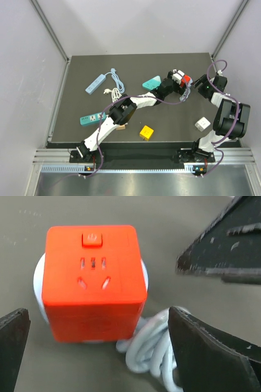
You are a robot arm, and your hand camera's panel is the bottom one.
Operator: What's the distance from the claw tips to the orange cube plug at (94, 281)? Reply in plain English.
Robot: Right now, the orange cube plug at (94, 281) is 25 millimeters from the gripper tips.
